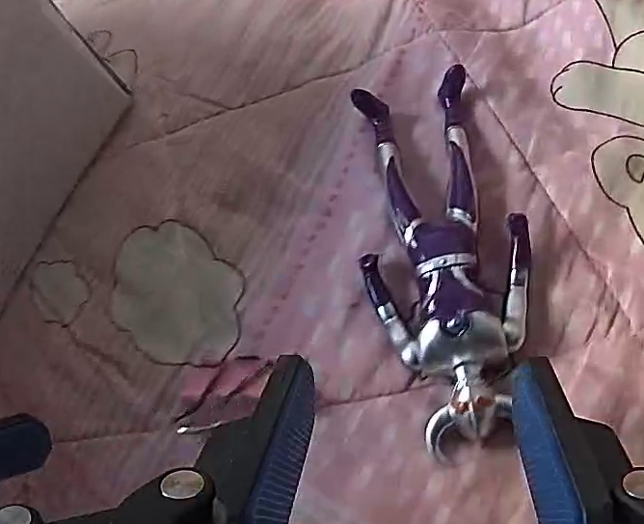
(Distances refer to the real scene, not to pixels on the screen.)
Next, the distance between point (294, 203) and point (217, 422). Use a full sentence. From point (294, 203) to point (217, 422) it is 7.6 centimeters.
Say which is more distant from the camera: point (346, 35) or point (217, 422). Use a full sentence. Of the pair point (346, 35) and point (217, 422), the one farther out is point (346, 35).
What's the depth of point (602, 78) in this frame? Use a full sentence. Along the camera's viewing axis, point (602, 78) is 17.4 centimeters out.
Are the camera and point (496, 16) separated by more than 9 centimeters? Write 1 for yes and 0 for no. 1
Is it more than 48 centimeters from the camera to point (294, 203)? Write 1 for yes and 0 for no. 0
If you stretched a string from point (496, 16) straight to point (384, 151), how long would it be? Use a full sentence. Taking depth into account, point (496, 16) and point (384, 151) are 7.2 centimeters apart.
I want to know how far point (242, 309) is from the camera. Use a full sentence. In camera coordinates, point (242, 309) has a depth of 18.8 centimeters.
